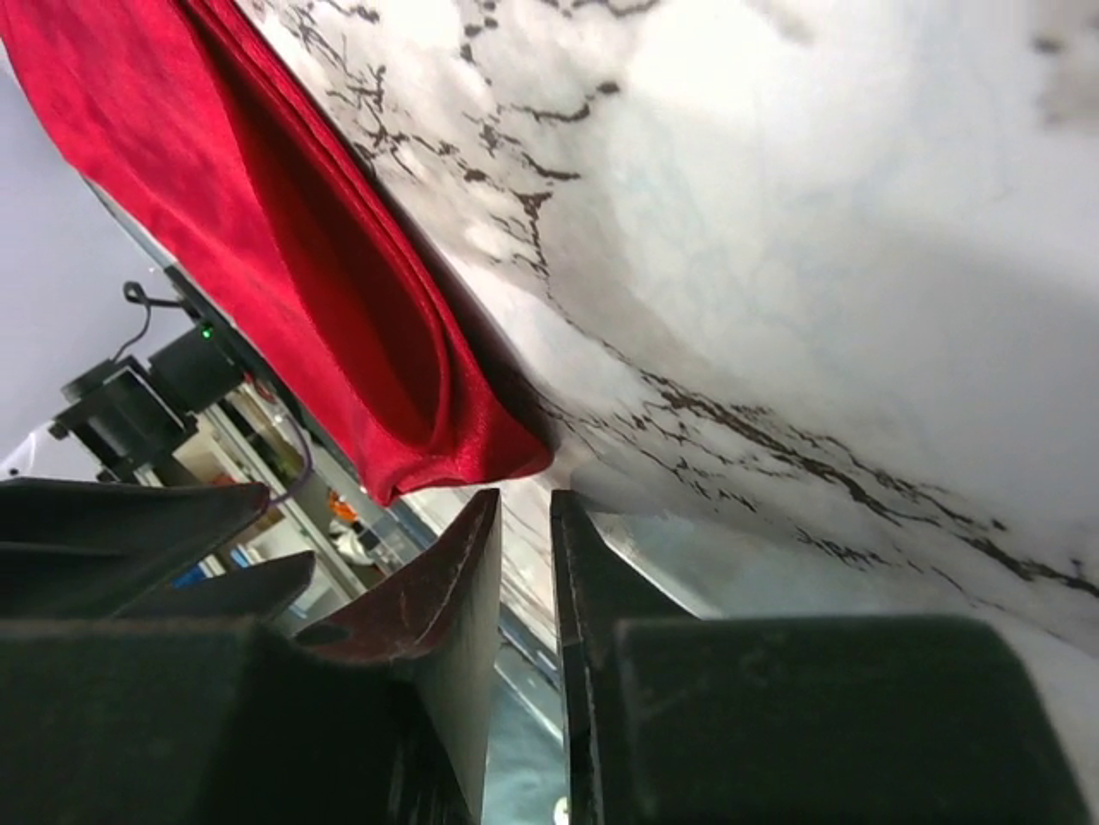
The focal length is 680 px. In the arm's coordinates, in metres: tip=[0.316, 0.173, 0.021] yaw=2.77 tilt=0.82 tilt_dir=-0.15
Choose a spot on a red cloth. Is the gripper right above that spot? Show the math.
Red cloth: at (162, 95)
Where the gripper would land: (552, 482)
Error right in the picture ~ -0.133 m
Error up in the picture ~ 0.037 m
Picture right, in the arm's axes = (cos(yaw), sin(yaw)) = (cos(2.77), sin(2.77)) = (-0.932, 0.363)
Picture up, in the arm's axes = (-sin(yaw), cos(yaw)) = (-0.363, -0.932)
Move = error right * picture right + error up * picture up = -0.133 * (-0.932, 0.363) + 0.037 * (-0.363, -0.932) = (0.111, -0.083) m
Target = tip + move = (0.316, 0.173) + (0.111, -0.083) = (0.427, 0.090) m
Length of the move = sqrt(0.111**2 + (-0.083)**2) = 0.139 m
Lined up (within 0.02 m)? 0.139 >= 0.02, so no
